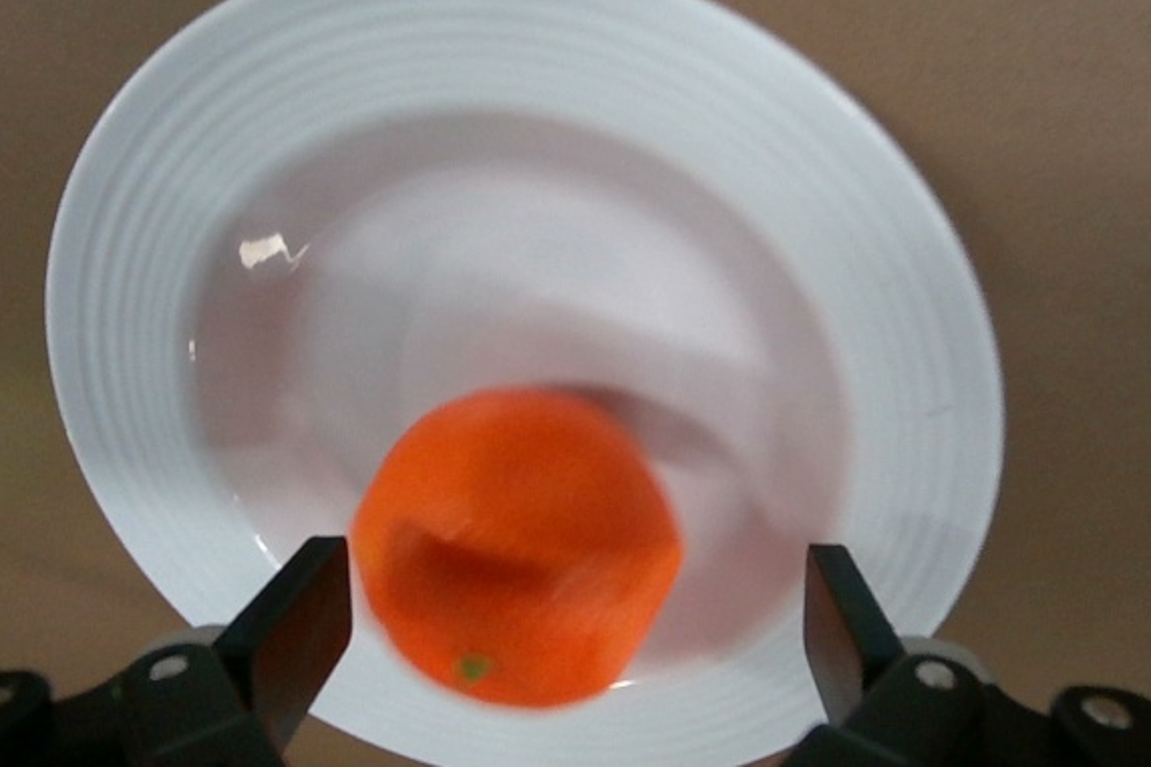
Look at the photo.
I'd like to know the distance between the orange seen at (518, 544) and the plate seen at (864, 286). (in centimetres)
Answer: 8
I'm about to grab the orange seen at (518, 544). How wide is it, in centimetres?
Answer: 7
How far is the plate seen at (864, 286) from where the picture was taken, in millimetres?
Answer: 155
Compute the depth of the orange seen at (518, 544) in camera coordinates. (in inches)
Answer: 6
